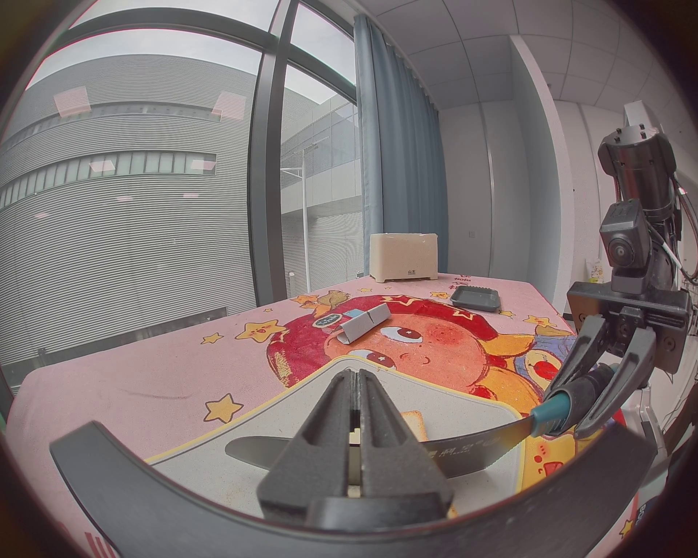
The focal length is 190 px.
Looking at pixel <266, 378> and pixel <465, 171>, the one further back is pixel <465, 171>.
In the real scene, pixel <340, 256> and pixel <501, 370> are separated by 1.080 m, point to point.
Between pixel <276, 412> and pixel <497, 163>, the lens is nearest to pixel <276, 412>.
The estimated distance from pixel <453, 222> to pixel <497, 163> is 1.040 m.
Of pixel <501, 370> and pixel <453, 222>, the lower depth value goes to pixel <501, 370>.
